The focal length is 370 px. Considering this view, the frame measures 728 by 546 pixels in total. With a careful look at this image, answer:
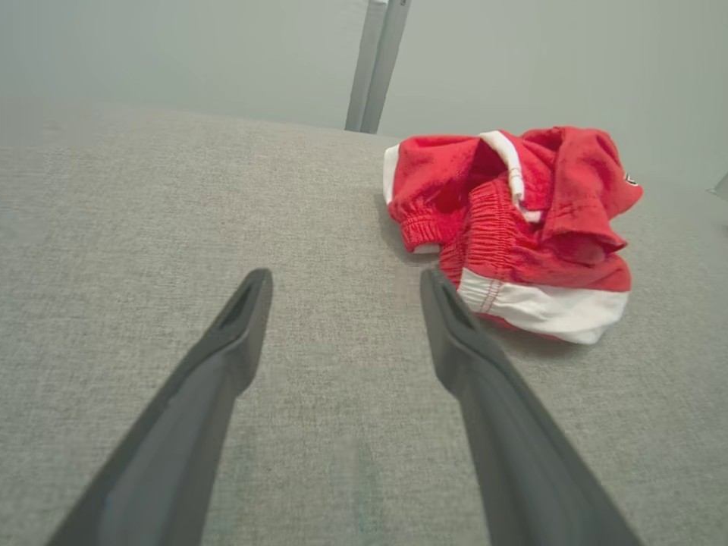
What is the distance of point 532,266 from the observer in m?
0.187

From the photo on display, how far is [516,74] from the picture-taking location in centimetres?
72.1

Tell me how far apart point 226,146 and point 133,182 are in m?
0.092

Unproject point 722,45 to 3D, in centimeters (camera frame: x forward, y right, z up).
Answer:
(73.4, 71.9, 45.6)

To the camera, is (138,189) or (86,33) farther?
(86,33)

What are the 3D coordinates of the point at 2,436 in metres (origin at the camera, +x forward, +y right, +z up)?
(0.121, -0.133, -0.061)

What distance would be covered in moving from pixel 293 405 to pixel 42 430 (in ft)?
0.311

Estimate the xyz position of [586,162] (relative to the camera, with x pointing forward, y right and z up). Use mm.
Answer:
(198, 115, 58)

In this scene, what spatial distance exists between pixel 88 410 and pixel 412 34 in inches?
28.38

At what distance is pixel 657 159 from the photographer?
2.991 feet

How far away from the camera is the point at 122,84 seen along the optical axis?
58.3cm

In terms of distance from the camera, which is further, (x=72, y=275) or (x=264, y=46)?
(x=264, y=46)

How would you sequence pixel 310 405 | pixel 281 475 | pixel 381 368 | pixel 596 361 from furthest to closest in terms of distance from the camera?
pixel 596 361 > pixel 381 368 > pixel 310 405 > pixel 281 475

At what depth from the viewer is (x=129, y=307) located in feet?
0.554

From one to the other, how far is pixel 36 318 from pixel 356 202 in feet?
0.666

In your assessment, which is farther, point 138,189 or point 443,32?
point 443,32

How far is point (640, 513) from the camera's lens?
0.544ft

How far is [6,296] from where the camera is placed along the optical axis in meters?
0.156

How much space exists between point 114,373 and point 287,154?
0.229 meters

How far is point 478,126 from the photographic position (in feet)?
2.558

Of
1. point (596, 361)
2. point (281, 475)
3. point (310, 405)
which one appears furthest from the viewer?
point (596, 361)

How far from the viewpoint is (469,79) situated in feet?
2.341

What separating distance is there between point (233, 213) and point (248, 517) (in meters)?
0.171
